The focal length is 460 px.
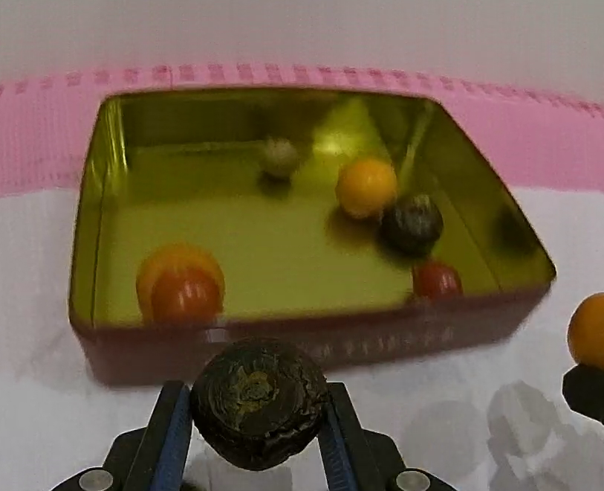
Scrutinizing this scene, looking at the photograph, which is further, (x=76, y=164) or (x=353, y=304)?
(x=76, y=164)

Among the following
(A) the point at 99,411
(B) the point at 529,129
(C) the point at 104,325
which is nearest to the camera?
(C) the point at 104,325

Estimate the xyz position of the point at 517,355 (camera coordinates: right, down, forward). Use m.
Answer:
(0.124, 0.060, 0.236)

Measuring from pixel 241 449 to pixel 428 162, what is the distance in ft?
0.920

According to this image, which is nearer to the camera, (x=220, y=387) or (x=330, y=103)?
(x=220, y=387)

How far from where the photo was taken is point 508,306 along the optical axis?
8.24 inches

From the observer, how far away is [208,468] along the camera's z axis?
17.1 cm

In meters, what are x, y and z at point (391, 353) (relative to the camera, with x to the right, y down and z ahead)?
(0.043, 0.051, 0.212)

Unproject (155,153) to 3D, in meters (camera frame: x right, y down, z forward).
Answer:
(-0.099, -0.064, 0.298)

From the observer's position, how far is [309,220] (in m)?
0.279

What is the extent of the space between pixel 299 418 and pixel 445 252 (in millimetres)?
203

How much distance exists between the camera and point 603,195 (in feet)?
1.234

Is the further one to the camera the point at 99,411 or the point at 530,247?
the point at 530,247

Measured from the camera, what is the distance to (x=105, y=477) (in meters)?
0.071

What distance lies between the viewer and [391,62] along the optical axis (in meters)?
0.424

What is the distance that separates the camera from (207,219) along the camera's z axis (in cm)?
26.7

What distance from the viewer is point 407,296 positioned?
0.252 meters

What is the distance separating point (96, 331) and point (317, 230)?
6.02 inches

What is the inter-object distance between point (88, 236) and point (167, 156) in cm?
10.8

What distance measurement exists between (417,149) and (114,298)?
0.803 ft

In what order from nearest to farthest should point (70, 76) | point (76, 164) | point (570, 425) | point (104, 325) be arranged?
point (104, 325) < point (570, 425) < point (76, 164) < point (70, 76)

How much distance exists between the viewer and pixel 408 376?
8.53 inches
